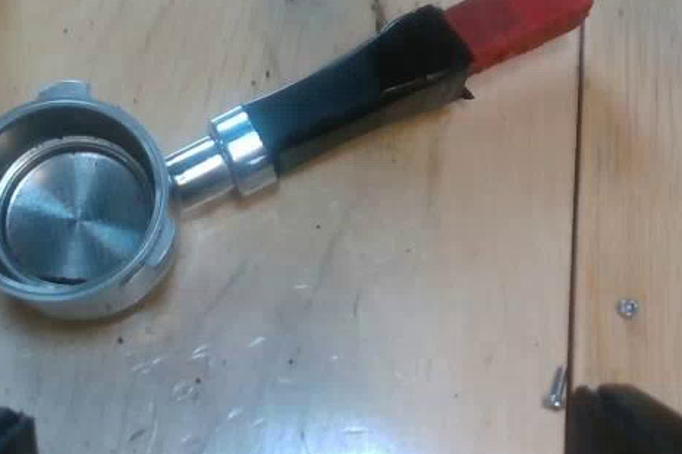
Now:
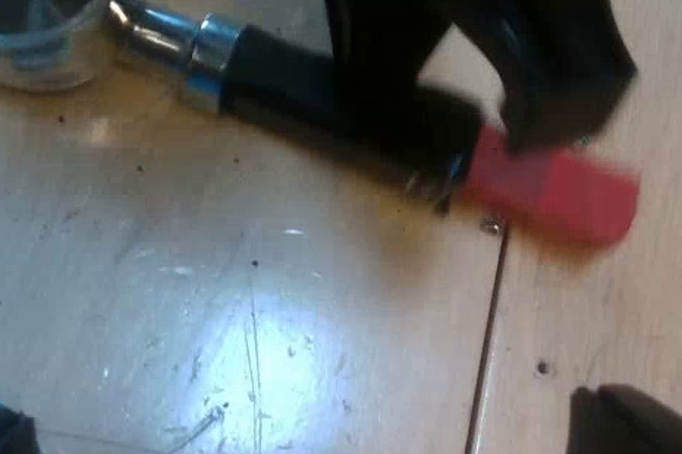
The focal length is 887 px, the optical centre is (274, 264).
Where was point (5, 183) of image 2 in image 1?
[71, 411]
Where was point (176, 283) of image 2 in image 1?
out of view
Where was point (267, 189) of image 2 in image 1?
[324, 389]
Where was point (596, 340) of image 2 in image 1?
out of view
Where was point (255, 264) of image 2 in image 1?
out of view
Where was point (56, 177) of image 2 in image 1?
[119, 399]
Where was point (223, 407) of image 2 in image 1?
out of view
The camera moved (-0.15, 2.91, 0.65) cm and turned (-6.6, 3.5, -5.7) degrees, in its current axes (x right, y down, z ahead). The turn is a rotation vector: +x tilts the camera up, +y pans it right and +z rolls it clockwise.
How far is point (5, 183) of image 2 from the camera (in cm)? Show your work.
In image 1: (71, 411)
Lens distortion: small
With the camera's turn undone = (71, 411) rotated by (6.6, -3.5, 5.7) degrees = (7, 286)
Parallax in y = 286 - 183 = 103 px
Pixels from centre = 286 - 264 = 22 px
Depth = (focal length × move down - pixels from centre × move ahead) / parallax = (887 × 2.91 - 22 × 0.65) / 103 = (2581.17 - 14.3) / 103 = 2566.87 / 103 = 24.9 cm
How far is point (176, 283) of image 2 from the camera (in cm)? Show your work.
In image 1: out of view, so can't triangulate
Depth by eye ≈ 25.1 cm
